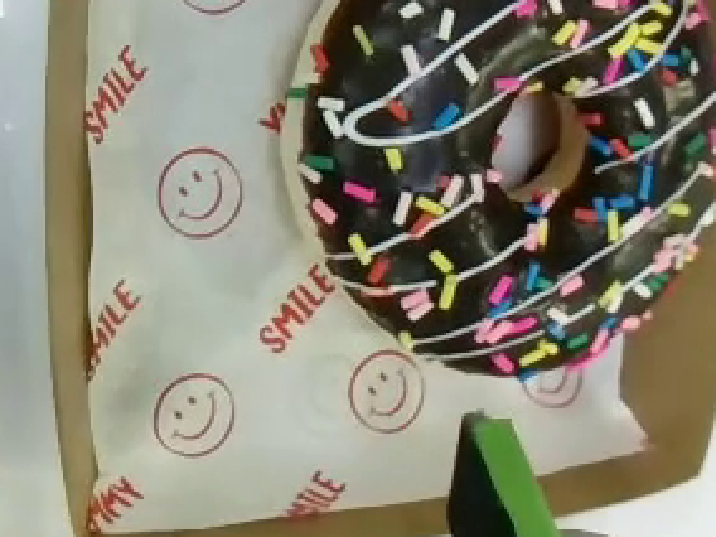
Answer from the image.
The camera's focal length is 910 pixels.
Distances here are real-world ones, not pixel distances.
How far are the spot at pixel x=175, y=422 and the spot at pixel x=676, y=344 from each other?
I'd say 11.5cm.
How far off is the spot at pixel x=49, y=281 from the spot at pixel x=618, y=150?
About 10.9cm apart.
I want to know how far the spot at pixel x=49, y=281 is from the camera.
15.5cm.
